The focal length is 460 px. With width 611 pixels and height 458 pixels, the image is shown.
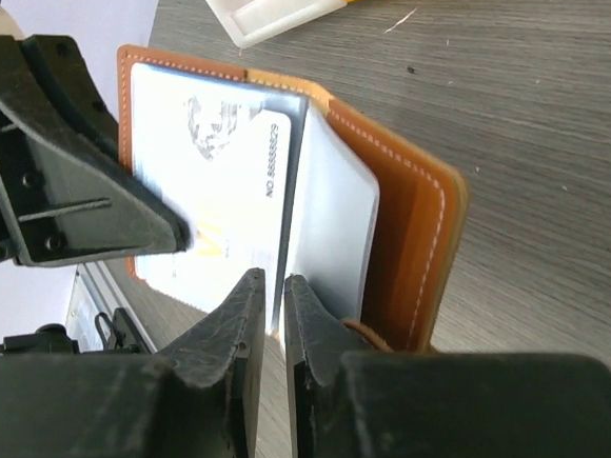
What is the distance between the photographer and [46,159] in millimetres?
190

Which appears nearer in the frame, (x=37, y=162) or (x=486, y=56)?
(x=37, y=162)

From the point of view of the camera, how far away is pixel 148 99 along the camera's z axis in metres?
0.163

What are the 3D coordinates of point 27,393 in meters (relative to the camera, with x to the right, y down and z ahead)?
(-0.020, 0.012, 0.032)

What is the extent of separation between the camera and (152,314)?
53.2cm

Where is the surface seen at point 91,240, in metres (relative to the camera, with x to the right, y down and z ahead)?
(-0.094, 0.005, 0.195)

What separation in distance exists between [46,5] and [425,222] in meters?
0.649

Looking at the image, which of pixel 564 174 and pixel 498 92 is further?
pixel 498 92

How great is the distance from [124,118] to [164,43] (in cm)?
44.6

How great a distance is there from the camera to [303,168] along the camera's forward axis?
0.143 meters

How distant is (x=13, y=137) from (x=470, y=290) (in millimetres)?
231

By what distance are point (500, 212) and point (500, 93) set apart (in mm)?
62

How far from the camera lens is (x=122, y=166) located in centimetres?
18.4

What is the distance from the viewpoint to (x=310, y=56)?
355mm

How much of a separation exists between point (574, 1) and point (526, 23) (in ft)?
0.072

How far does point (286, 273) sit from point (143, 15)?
60.0 centimetres

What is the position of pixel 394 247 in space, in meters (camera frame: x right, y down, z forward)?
(0.024, 0.005, 0.127)

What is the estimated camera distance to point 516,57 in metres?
0.236

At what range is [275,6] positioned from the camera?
0.324 m

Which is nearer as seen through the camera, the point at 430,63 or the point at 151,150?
the point at 151,150

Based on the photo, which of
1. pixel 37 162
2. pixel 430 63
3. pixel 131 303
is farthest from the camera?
pixel 131 303

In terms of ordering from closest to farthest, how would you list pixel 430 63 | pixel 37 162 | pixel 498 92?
pixel 37 162 < pixel 498 92 < pixel 430 63

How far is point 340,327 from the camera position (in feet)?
0.313
